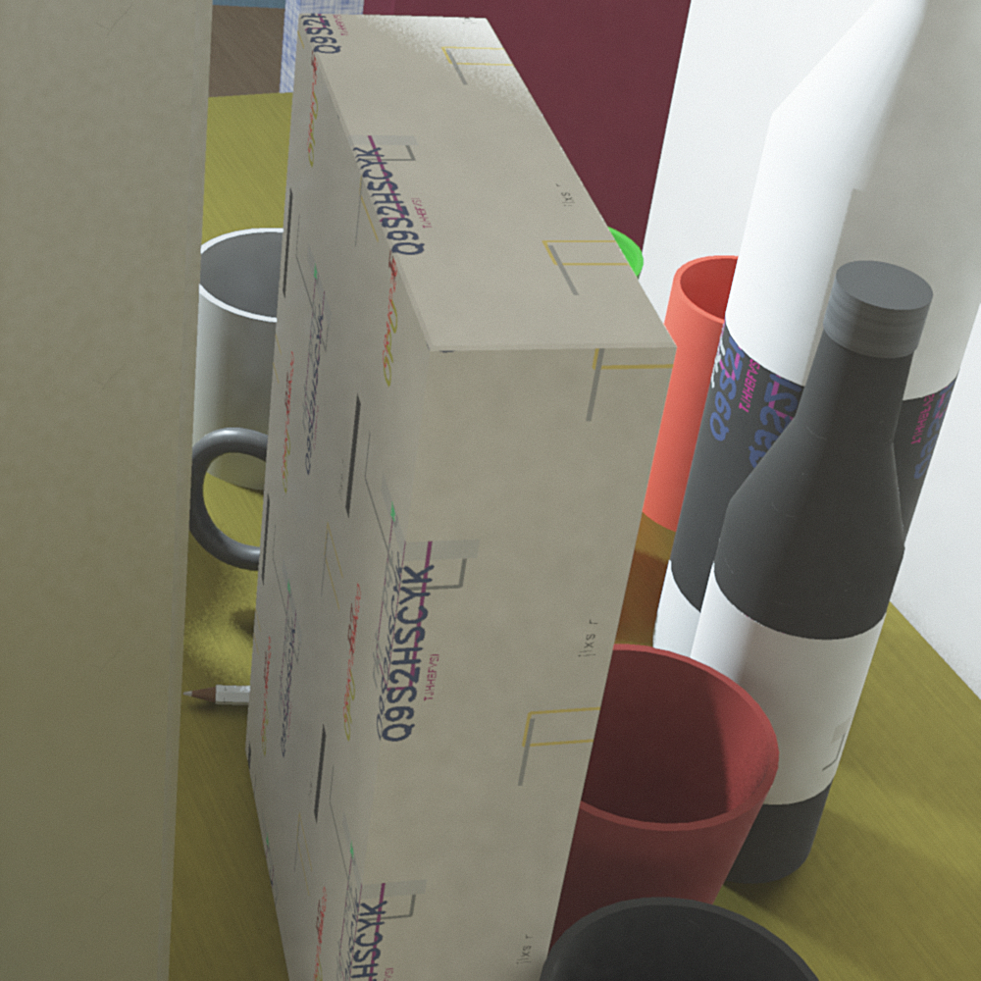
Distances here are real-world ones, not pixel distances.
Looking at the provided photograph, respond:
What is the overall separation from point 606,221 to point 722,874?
247.4 cm

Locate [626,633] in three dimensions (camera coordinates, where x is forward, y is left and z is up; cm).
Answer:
(79.8, -5.7, -6.0)

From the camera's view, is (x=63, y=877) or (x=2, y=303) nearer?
(x=2, y=303)

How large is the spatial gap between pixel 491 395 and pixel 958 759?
0.411 metres

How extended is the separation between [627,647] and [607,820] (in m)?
0.082

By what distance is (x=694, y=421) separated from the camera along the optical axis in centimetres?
82.9

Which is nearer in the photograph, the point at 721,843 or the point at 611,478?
the point at 611,478

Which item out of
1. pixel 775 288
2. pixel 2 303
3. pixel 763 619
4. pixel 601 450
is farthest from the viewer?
pixel 775 288

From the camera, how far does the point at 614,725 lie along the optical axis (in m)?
0.648

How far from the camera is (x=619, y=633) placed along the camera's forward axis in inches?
31.39

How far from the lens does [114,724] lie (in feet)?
1.528

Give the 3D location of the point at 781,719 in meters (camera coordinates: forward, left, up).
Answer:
(0.644, -0.098, -0.077)

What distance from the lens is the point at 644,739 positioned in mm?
650

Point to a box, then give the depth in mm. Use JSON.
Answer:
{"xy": [438, 506], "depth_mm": 431}

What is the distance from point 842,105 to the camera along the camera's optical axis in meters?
0.635

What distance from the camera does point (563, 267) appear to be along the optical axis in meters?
0.442

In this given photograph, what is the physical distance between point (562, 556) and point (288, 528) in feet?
0.549

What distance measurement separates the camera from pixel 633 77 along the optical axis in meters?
2.876
